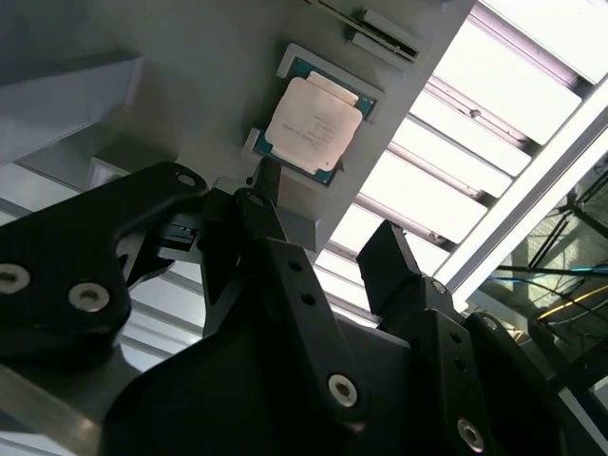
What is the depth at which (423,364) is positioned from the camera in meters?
0.084

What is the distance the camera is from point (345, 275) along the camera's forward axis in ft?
0.900

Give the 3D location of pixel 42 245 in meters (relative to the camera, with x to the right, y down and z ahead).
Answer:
(-0.046, 0.003, 0.066)

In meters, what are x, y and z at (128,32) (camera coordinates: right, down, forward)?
(-0.091, -0.101, 0.194)

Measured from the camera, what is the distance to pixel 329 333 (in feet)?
0.238

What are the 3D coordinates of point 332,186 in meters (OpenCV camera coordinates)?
(0.017, -0.023, 0.220)

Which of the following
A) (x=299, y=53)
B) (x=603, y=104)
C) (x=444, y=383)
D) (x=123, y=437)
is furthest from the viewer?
(x=603, y=104)

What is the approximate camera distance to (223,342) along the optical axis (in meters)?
0.071

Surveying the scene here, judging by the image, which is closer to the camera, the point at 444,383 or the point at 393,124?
the point at 444,383

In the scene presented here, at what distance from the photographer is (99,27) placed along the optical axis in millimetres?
194

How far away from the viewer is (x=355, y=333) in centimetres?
8.5

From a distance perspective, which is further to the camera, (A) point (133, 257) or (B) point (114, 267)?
(A) point (133, 257)

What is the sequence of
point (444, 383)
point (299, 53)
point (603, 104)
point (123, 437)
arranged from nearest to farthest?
1. point (123, 437)
2. point (444, 383)
3. point (299, 53)
4. point (603, 104)

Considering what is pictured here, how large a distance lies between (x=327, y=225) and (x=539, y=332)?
136.8cm

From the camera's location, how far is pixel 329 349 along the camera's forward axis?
6.9 cm

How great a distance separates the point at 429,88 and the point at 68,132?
18.4cm

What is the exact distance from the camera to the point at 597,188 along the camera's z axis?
3.613ft

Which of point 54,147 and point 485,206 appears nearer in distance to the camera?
point 54,147

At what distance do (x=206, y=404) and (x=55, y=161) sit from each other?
227 millimetres

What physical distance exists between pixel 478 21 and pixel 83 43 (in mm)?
209

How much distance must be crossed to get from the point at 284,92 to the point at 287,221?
7.4 cm

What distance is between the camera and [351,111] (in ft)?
0.646

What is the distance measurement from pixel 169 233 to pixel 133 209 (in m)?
0.016
